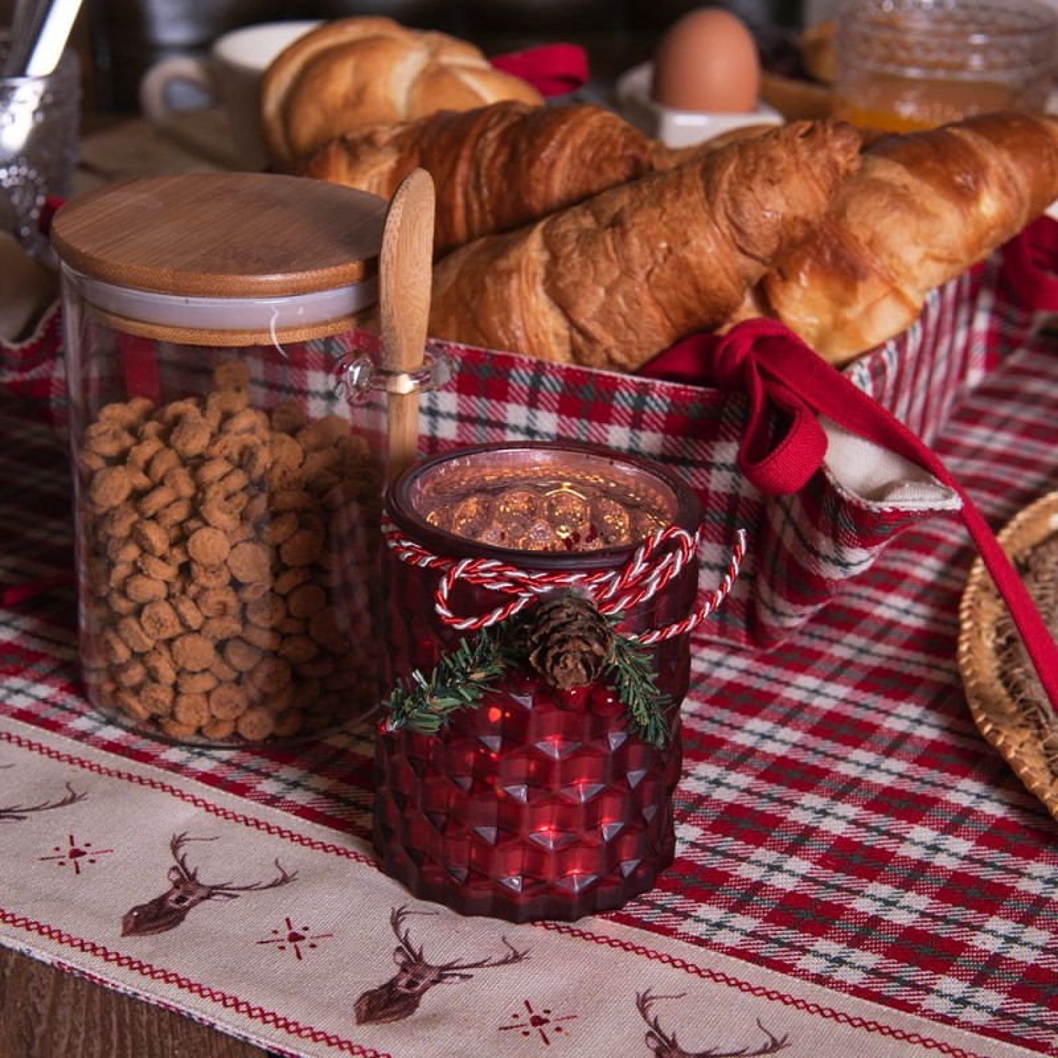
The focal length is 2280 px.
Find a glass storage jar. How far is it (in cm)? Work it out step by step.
Pixel: (224, 451)
Edges: (212, 173), (236, 745)
Apparent size = √((236 - 212)² + (745 - 173)²) = 573 px
Real size ≈ 17.0 cm
Distance = focal length × real size / apparent size = 2280 × 17.0 / 573 = 67.6 cm
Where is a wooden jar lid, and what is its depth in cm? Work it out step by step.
Pixel: (218, 247)
Edges: (60, 255), (380, 242)
Apparent size = √((380 - 60)² + (255 - 242)²) = 320 px
Real size ≈ 9.3 cm
Distance = focal length × real size / apparent size = 2280 × 9.3 / 320 = 66.3 cm
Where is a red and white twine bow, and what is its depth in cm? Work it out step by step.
Pixel: (595, 583)
Edges: (389, 546), (735, 578)
Apparent size = √((735 - 389)² + (578 - 546)²) = 347 px
Real size ≈ 9.2 cm
Distance = focal length × real size / apparent size = 2280 × 9.2 / 347 = 60.4 cm
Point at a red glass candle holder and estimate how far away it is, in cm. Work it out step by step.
Pixel: (525, 733)
Edges: (521, 919), (541, 443)
Apparent size = √((541 - 521)² + (919 - 443)²) = 476 px
Real size ≈ 13.1 cm
Distance = focal length × real size / apparent size = 2280 × 13.1 / 476 = 62.7 cm
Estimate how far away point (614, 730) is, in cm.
61.7
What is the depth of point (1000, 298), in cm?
93.9
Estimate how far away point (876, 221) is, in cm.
79.1
